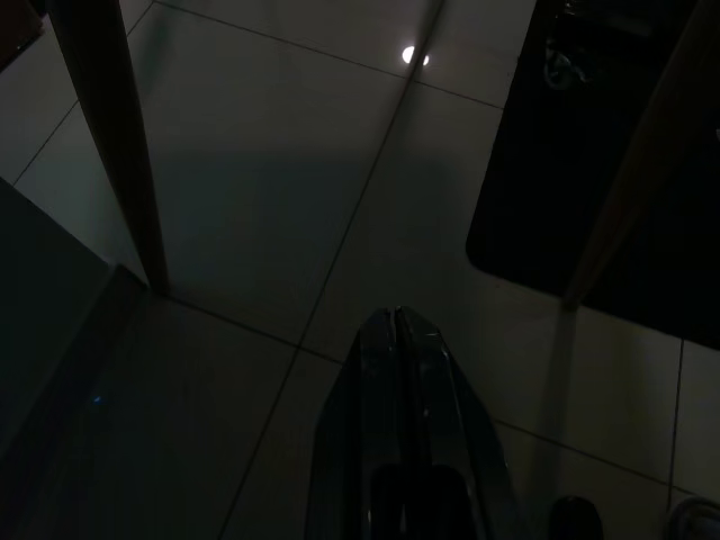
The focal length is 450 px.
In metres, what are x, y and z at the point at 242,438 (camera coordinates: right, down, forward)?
(-0.179, 0.251, 0.677)

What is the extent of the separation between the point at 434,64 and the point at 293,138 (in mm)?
362

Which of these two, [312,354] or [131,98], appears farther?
[312,354]

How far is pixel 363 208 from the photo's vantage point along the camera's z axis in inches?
33.22

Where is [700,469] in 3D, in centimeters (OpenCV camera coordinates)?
(51.6, 30.1, 68.1)

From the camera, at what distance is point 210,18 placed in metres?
1.008

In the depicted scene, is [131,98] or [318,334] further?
[318,334]

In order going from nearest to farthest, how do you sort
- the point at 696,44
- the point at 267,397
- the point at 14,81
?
the point at 696,44, the point at 267,397, the point at 14,81

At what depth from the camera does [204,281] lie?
0.777 meters

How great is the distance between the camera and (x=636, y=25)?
0.869 m

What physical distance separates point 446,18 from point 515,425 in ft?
2.921

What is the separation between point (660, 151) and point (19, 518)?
0.925 meters

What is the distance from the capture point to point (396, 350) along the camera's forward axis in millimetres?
88

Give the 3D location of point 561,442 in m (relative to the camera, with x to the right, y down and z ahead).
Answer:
(0.309, 0.263, 0.690)

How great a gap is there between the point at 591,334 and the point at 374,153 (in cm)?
51.5

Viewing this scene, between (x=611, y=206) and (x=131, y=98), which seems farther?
(x=611, y=206)

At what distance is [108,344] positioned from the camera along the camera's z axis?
0.715 meters

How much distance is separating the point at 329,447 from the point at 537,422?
71.7cm

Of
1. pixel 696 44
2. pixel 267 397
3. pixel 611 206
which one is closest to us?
pixel 696 44

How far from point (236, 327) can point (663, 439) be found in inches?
27.56

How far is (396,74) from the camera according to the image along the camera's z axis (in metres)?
0.966

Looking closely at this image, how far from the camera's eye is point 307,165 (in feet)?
2.863

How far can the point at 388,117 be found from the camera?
0.922 m
